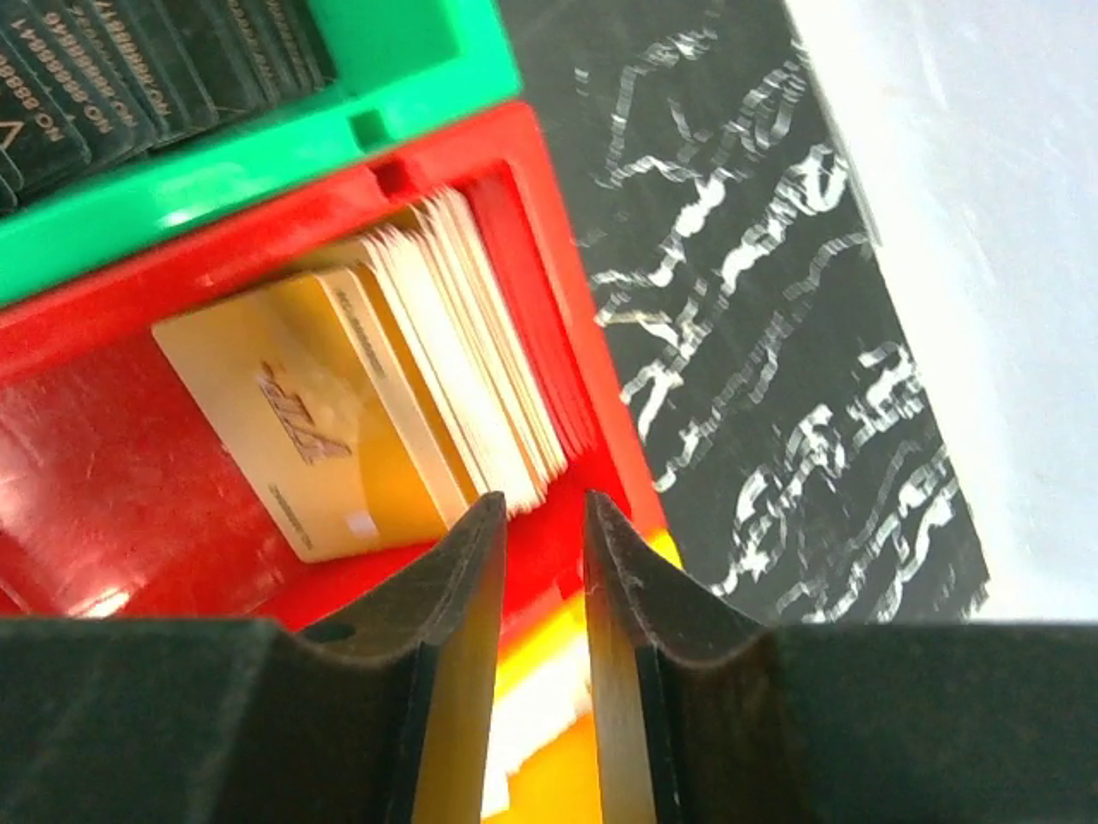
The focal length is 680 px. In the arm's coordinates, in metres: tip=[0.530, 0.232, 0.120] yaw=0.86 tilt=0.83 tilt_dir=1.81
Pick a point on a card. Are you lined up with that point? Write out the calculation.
Card: pixel (86, 107)
Going straight down, the gripper lands at: (465, 464)
Offset right in the picture ≈ -0.076 m
Offset up in the picture ≈ 0.087 m
Picture right, in the arm's axes = (cos(yaw), sin(yaw)) = (cos(0.86), sin(0.86)) = (0.652, 0.758)
Picture up, in the arm's axes = (-sin(yaw), cos(yaw)) = (-0.758, 0.652)
Move = offset right · picture right + offset up · picture up = -0.076 · (0.652, 0.758) + 0.087 · (-0.758, 0.652) = (-0.115, -0.001) m
Goal = tip + move = (0.530, 0.232) + (-0.115, -0.001) = (0.415, 0.231) m
Distance to move = √((-0.115)² + (-0.001)²) = 0.115 m
Lined up (within 0.02 m)? 0.115 ≥ 0.02, so no
